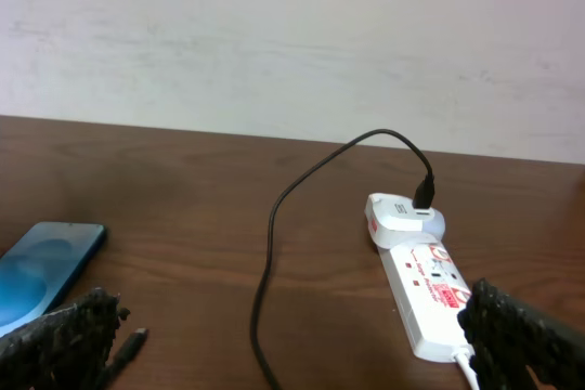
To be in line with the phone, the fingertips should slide 214 millimeters left.
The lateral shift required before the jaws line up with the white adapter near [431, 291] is 124 millimeters right.
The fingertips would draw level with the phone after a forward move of 167 millimeters.
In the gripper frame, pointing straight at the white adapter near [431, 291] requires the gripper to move down.
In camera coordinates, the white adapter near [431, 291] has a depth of 295 millimeters.
